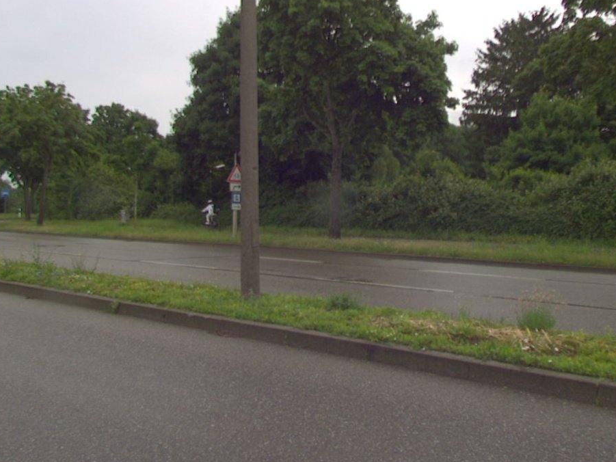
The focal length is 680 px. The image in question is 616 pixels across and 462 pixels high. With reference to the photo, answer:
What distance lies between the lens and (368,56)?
2189 centimetres

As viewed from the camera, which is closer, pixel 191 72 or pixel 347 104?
pixel 347 104

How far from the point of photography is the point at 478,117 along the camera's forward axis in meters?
52.1

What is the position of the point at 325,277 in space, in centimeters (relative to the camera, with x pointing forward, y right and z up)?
(1443, 39, -94)

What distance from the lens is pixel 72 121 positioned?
43996mm

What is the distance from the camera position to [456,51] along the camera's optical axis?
26.2 metres

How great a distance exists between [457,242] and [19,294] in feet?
47.8

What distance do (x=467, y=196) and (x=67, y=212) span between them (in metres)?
37.3

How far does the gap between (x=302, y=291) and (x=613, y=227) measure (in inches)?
607

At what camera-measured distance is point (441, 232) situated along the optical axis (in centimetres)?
2742

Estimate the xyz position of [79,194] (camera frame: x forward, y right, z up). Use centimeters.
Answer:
(5082, -1692, 266)

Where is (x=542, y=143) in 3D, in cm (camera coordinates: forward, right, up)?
(3738, 1301, 475)

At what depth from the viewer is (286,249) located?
77.4 ft

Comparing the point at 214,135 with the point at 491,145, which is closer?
the point at 214,135

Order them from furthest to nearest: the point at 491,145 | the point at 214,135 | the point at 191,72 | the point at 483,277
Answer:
the point at 491,145 → the point at 191,72 → the point at 214,135 → the point at 483,277

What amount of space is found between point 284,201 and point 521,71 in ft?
79.9

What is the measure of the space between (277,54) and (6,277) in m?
17.0

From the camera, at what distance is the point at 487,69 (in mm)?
53581

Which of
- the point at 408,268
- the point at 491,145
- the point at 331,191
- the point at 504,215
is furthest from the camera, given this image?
the point at 491,145

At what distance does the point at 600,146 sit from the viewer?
127 feet

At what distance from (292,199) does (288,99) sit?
8.47 m

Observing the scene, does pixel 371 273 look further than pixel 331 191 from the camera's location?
No

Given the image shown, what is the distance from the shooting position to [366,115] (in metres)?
27.9
